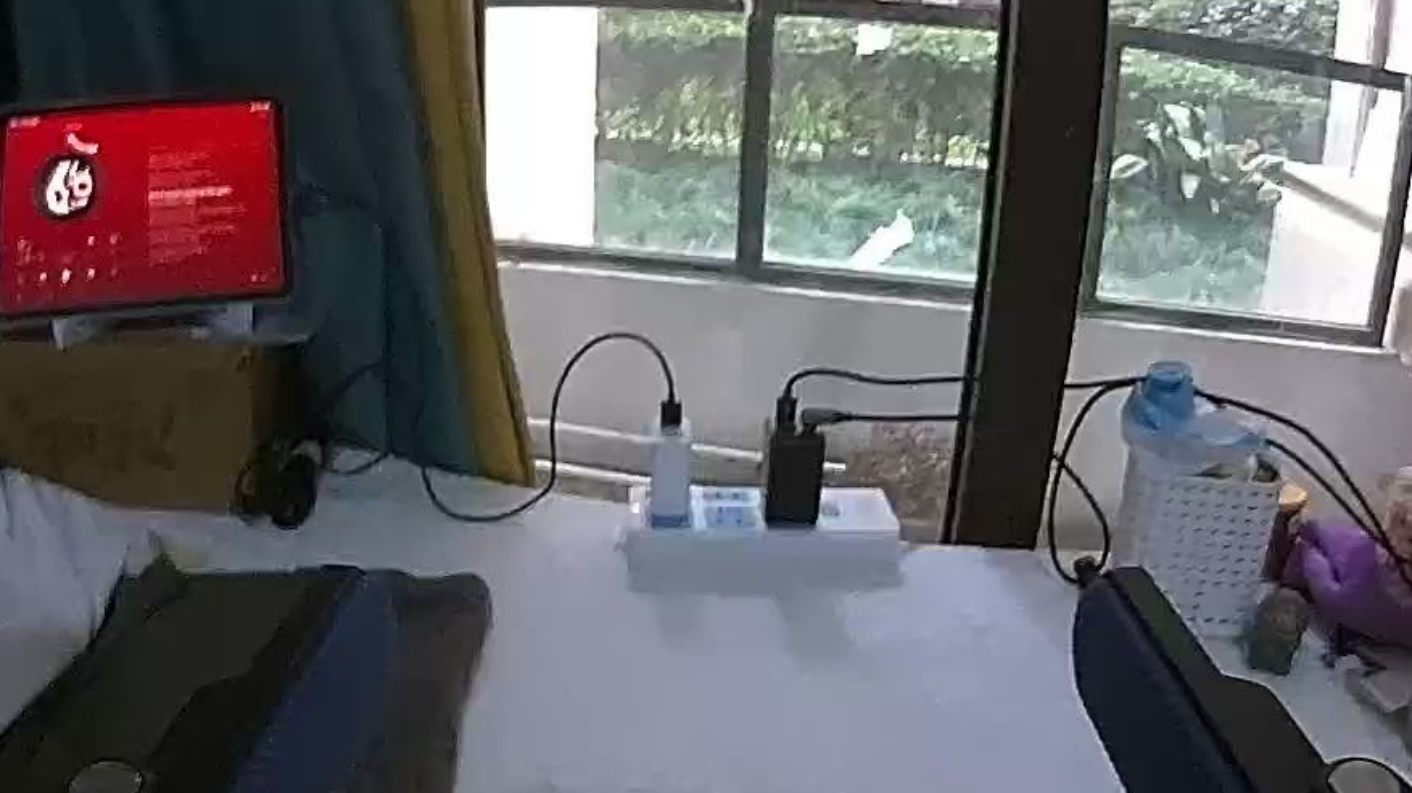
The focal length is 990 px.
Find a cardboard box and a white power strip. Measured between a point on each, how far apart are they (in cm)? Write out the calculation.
Cardboard box: pixel (129, 415), depth: about 60.7 cm
White power strip: pixel (728, 552), depth: about 65.6 cm
Gap across the image: about 43.6 cm
Depth gap = 65.6 - 60.7 = 4.9 cm
Straight-line distance = sqrt(gap across the image^2 + depth gap^2) = sqrt(43.6^2 + 4.9^2) = 43.9 cm
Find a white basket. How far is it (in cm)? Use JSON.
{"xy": [1193, 531], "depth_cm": 55.3}
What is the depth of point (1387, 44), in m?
1.824
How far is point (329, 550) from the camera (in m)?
0.625
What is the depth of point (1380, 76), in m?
1.886
